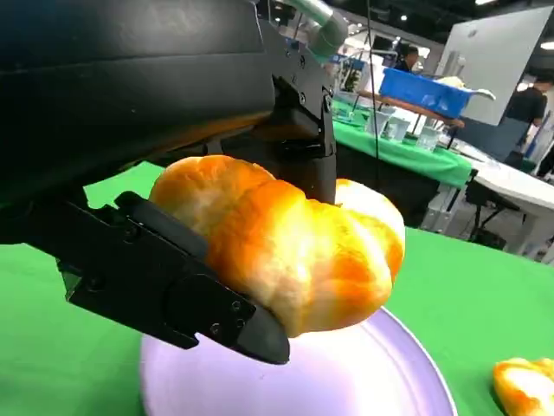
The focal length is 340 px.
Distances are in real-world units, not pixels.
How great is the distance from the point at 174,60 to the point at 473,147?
1621 millimetres

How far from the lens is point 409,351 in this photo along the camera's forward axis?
0.257 metres

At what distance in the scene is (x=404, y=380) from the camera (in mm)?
241

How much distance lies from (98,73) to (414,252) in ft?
1.611

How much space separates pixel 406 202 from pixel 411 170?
0.299 ft

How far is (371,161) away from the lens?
2.922ft

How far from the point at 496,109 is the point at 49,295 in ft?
4.342

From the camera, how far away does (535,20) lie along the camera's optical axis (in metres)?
1.065

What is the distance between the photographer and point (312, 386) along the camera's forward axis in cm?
22.1

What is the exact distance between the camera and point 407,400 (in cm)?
22.7

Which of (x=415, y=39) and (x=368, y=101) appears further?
(x=415, y=39)

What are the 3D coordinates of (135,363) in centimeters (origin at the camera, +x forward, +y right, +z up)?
(20.6, -8.9, -9.4)

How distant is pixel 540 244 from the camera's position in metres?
1.139

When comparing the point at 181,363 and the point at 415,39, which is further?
the point at 415,39

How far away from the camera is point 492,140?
4.951 feet

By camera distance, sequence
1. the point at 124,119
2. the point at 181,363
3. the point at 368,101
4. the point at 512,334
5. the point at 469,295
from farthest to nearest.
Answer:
the point at 368,101, the point at 469,295, the point at 512,334, the point at 181,363, the point at 124,119

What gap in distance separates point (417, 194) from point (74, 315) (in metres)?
0.874

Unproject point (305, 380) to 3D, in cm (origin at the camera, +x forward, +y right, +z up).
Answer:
(22.4, 1.5, -11.4)

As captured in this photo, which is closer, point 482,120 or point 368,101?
point 482,120

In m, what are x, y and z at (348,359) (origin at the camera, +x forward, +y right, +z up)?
(0.250, 0.049, -0.111)

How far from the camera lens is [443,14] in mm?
5217

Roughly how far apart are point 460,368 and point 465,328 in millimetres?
68

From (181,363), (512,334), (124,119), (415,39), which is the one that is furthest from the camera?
(415,39)
